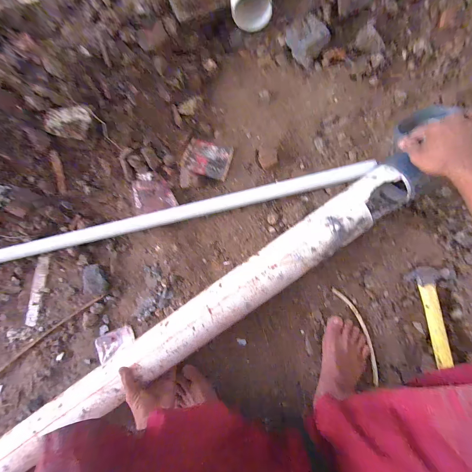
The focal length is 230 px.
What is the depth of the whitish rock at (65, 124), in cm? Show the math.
Edges: (43, 122), (92, 122)
True span ≈ 11.3 cm
Span in pixels = 92 - 43 = 49 px
Distance from the camera = focal length × true span / span in pixels = 230 × 11.3 / 49 = 53.0 cm
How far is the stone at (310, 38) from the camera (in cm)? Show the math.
Edges: (323, 22), (293, 58)
True span ≈ 11.6 cm
Span in pixels = √((323 - 293)² + (58 - 22)²) = 47 px
Distance from the camera = focal length × true span / span in pixels = 230 × 11.6 / 47 = 56.8 cm
